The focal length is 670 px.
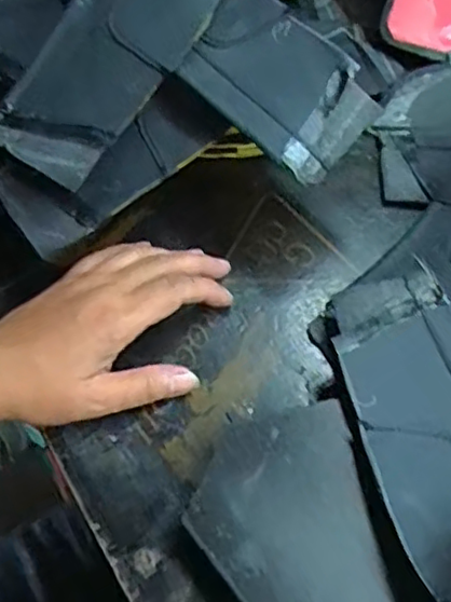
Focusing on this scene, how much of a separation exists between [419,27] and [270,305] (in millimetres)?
256

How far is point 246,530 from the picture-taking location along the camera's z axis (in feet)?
1.143

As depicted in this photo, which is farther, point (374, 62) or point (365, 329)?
point (374, 62)

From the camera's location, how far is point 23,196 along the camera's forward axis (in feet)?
1.341

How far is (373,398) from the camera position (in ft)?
1.207

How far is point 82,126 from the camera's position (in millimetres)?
377

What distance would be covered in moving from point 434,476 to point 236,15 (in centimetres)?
28.4

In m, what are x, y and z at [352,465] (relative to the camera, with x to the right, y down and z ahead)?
(0.064, 0.083, 0.364)

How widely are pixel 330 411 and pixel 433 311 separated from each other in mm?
85

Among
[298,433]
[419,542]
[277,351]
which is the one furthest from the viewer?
[277,351]

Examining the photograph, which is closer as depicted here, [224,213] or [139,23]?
[139,23]

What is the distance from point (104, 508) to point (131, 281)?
0.125 meters

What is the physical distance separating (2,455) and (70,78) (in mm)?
801

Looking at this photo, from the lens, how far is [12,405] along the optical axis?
364 mm

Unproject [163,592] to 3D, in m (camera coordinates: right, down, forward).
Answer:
(-0.032, 0.145, 0.353)

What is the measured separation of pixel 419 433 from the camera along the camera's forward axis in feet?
1.183

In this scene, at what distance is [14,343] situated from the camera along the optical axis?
14.49 inches

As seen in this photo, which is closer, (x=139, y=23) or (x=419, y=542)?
(x=419, y=542)

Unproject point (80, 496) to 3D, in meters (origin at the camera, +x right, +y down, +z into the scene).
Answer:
(-0.080, 0.106, 0.374)

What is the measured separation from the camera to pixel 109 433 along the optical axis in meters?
0.390

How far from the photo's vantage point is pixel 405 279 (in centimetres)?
40.9

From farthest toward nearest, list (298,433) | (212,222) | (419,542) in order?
(212,222) → (298,433) → (419,542)

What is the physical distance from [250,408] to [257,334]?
47 mm
